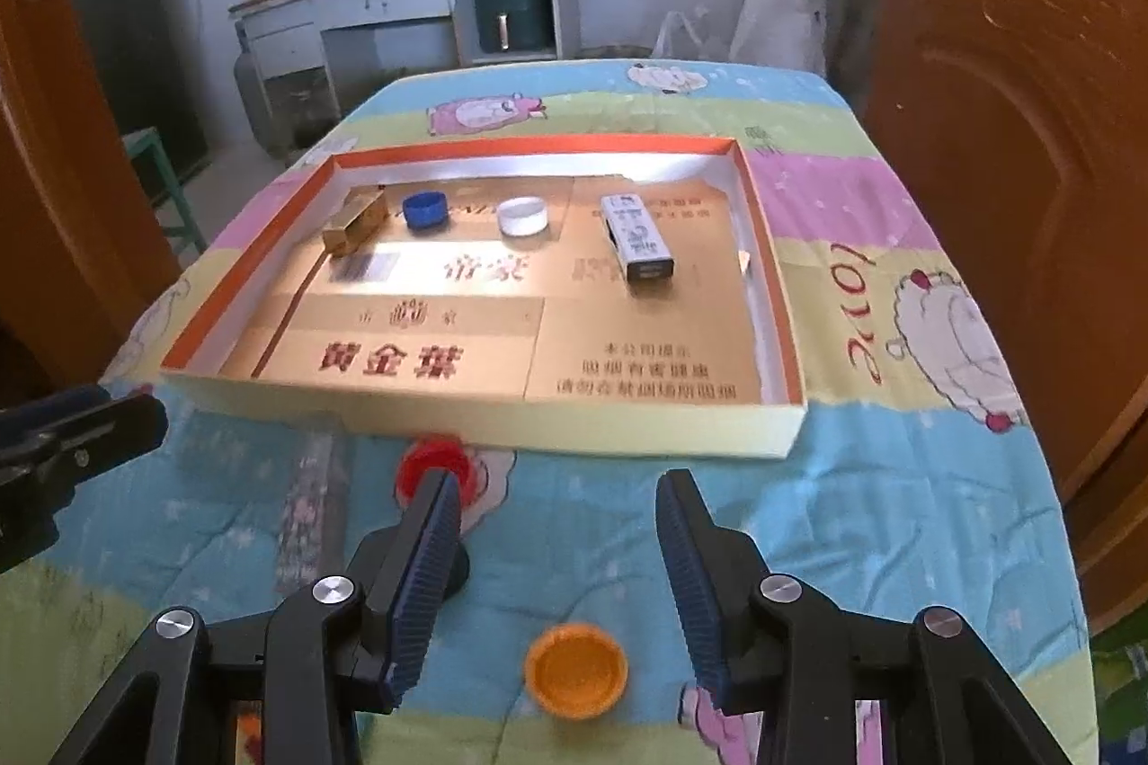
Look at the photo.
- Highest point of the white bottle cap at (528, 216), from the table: 0.6 inches.
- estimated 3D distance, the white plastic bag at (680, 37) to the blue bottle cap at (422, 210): 44.4 inches.
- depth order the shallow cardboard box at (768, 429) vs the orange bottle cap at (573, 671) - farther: The shallow cardboard box.
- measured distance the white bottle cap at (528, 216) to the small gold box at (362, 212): 4.3 inches.
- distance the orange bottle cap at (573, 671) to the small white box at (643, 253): 7.9 inches.
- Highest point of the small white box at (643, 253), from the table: 0.7 inches.
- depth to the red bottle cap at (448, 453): 8.3 inches.
